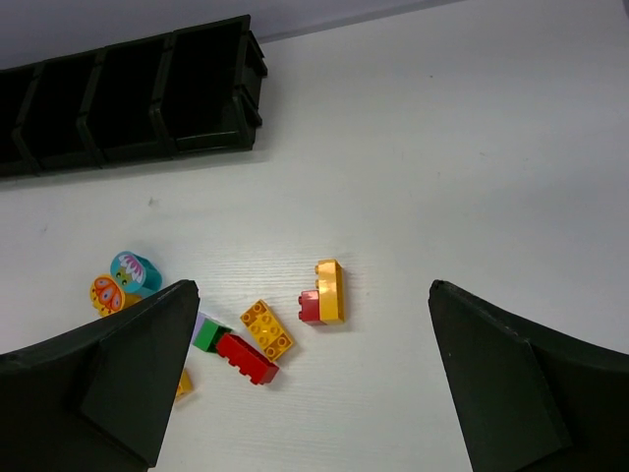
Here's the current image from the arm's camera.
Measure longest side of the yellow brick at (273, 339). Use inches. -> A ruler laid along the yellow brick at (273, 339) would read about 2.4 in.
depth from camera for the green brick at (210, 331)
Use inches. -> The green brick at (210, 331) sits 16.4 in from the camera.
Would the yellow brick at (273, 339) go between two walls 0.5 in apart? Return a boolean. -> false
